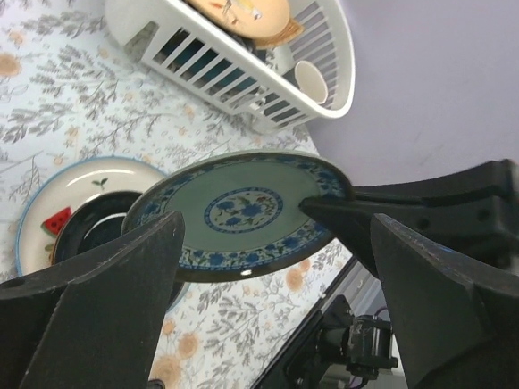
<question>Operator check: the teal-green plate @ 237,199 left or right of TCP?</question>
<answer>Left.</answer>
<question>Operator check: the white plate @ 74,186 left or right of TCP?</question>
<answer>Left.</answer>
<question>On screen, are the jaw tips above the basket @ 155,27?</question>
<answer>No.</answer>
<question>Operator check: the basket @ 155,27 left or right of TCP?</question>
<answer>Left.</answer>
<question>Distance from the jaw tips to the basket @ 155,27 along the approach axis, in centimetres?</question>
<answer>36.2 cm.</answer>
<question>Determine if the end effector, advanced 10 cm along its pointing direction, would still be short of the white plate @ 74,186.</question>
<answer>Yes.</answer>
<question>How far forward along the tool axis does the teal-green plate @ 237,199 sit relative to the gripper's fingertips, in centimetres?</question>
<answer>5.3 cm.</answer>
